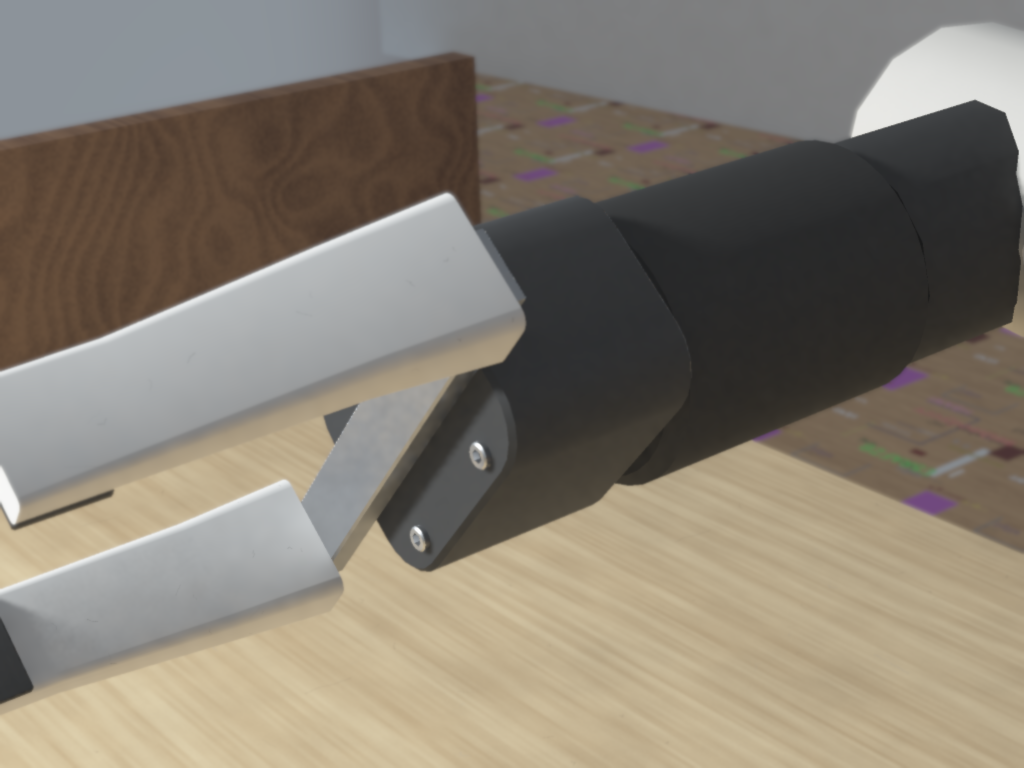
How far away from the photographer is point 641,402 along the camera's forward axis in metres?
0.340

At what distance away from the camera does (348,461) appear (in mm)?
362

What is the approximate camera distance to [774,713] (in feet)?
2.337

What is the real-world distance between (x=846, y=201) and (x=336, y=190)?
0.678 meters

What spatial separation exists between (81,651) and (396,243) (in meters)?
0.107

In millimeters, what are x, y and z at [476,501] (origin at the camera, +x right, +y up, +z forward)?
(-6, -21, 339)

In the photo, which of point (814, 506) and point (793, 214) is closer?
point (793, 214)

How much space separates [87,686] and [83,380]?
49.7cm

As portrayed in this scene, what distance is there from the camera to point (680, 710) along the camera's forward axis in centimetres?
71.6

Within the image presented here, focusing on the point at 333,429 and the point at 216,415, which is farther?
the point at 333,429

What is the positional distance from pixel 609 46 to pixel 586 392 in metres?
4.387

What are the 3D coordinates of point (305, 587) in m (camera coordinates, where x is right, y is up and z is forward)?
(-0.041, -0.040, 0.376)

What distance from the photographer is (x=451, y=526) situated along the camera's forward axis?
350mm

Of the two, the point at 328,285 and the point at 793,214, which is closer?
the point at 328,285

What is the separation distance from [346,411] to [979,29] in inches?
7.71

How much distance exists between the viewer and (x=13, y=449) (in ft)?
0.878

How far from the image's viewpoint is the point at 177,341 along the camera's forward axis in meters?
0.282

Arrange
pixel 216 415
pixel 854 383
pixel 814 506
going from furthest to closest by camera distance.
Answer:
pixel 814 506 → pixel 854 383 → pixel 216 415

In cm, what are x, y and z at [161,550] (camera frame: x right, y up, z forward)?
(-6.8, -3.2, 36.8)

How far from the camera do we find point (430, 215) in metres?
0.302

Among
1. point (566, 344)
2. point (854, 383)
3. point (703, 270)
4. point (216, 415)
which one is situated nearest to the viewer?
point (216, 415)

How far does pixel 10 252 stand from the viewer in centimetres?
92.6

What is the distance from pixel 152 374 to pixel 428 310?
0.044 metres
